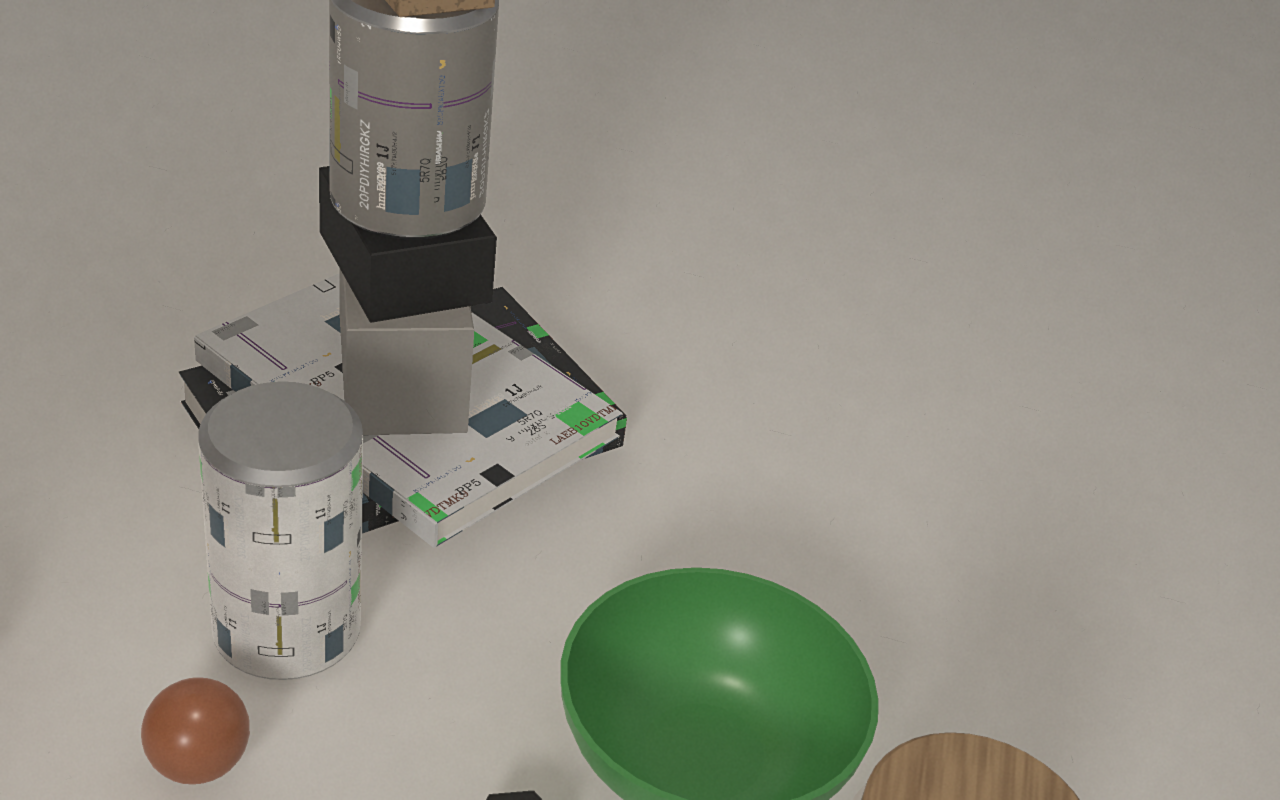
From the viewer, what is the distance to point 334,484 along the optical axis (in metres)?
0.63

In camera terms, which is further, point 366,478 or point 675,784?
point 366,478

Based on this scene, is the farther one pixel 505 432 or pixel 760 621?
pixel 505 432

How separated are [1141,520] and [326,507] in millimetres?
455

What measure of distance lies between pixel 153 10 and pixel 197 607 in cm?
63.7

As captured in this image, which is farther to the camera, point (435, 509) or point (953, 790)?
point (435, 509)

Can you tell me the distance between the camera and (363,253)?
28.44 inches

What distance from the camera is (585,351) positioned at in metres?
0.91

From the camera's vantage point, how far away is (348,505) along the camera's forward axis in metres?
0.65

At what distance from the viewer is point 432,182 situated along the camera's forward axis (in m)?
0.70

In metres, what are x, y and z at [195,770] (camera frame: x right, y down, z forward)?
(-0.177, 0.147, 0.621)

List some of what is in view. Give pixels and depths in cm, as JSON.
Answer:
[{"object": "can", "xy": [410, 117], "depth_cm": 68.1}, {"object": "ball", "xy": [195, 730], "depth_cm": 61.7}]

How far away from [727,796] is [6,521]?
0.37m

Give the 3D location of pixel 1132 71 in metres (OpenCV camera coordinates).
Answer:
(0.416, -0.277, 1.318)

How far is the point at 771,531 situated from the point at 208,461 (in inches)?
12.02

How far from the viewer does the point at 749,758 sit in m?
0.68

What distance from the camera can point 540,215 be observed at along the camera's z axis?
3.359ft

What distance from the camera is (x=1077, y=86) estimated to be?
50.43 inches
